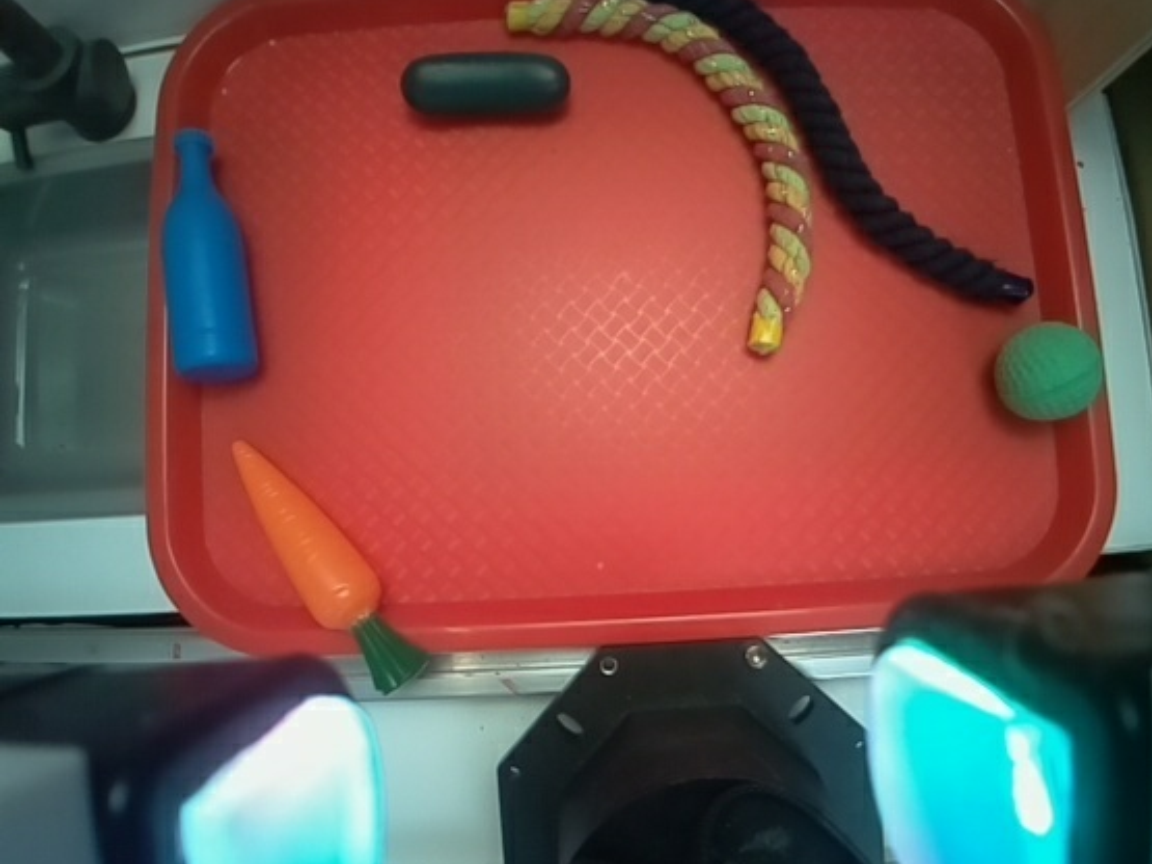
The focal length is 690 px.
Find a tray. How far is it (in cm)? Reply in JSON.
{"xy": [623, 466], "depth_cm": 29.5}
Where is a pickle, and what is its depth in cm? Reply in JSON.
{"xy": [488, 90], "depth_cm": 29.1}
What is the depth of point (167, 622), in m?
0.29
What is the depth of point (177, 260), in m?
0.27
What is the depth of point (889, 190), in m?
0.31
